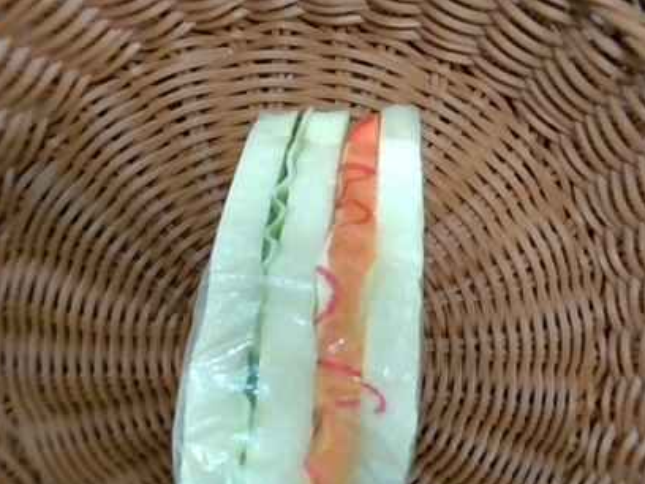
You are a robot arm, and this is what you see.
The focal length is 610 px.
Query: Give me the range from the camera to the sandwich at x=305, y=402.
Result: 120 millimeters
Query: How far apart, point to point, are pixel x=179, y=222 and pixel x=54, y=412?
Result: 84 millimeters
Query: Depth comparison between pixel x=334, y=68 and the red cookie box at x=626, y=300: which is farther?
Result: I don't see any red cookie box in this image.
